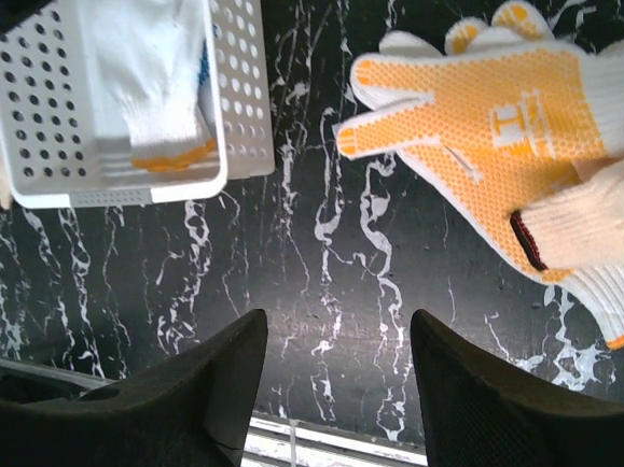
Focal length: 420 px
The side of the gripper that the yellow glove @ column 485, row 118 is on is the right.
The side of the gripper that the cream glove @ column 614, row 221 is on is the right.
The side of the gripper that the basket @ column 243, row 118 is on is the left.
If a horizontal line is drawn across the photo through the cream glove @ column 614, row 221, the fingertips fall below it.
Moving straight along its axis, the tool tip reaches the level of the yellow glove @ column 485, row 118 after 0.159 m.
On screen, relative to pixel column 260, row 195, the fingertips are lower.
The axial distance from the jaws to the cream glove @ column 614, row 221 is 0.084 m.
